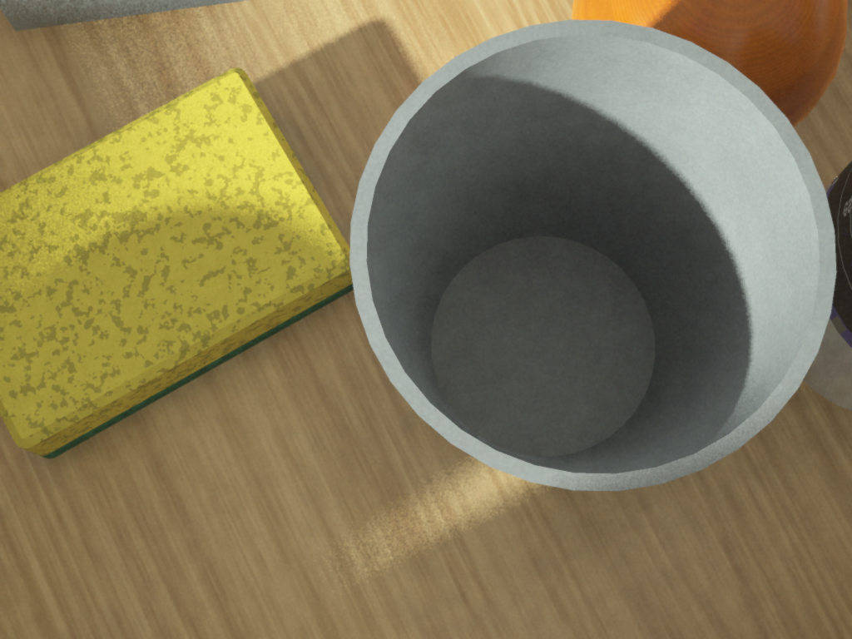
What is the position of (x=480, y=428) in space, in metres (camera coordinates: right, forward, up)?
(0.013, 0.333, -0.026)

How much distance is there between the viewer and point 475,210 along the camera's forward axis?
315mm

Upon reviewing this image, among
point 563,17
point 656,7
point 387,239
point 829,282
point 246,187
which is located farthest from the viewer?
point 563,17

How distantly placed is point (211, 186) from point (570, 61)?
0.10 m

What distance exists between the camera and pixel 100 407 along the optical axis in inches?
12.34

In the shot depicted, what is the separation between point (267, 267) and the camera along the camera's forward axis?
1.046 feet

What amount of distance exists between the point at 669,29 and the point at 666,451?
97mm

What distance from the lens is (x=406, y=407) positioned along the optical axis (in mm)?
338

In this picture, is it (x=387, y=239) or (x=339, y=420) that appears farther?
(x=339, y=420)

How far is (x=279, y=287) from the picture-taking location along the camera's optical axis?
318 mm

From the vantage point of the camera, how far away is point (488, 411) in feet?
1.09

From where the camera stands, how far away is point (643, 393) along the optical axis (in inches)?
13.19

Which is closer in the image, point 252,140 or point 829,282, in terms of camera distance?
point 829,282

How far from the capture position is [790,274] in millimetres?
258

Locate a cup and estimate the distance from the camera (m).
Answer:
(592, 255), 0.342 m

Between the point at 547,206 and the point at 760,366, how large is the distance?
83 millimetres

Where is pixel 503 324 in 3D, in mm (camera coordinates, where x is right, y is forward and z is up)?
(19, 338, -1)

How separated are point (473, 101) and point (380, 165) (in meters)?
0.03
